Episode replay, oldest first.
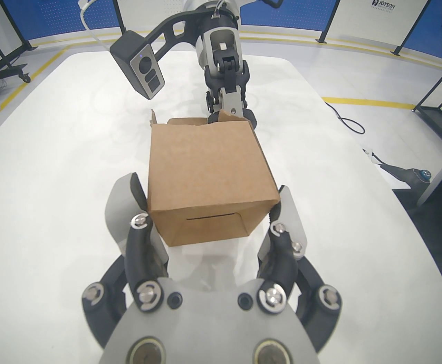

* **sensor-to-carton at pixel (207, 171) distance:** 110 mm
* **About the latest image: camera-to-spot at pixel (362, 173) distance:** 225 mm
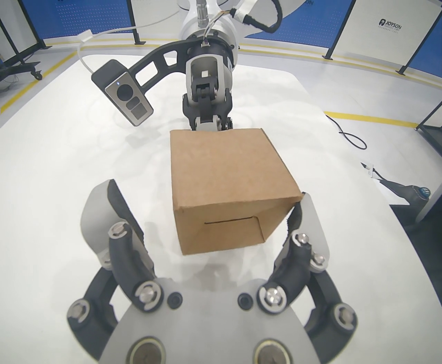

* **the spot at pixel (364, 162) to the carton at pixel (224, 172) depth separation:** 1037 mm
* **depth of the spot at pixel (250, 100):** 344 mm
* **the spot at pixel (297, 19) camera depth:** 2155 mm
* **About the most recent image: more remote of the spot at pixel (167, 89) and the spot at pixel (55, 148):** the spot at pixel (167, 89)
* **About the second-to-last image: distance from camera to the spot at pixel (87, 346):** 111 mm
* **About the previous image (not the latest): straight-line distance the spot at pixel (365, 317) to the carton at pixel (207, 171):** 188 mm
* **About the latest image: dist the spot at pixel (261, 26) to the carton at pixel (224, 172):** 154 mm
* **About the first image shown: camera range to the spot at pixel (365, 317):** 130 mm
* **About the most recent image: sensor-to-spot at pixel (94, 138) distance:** 237 mm
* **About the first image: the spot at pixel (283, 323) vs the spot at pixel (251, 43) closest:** the spot at pixel (283, 323)
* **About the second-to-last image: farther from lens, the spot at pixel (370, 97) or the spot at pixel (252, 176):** the spot at pixel (370, 97)
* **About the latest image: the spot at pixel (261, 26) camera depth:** 149 mm
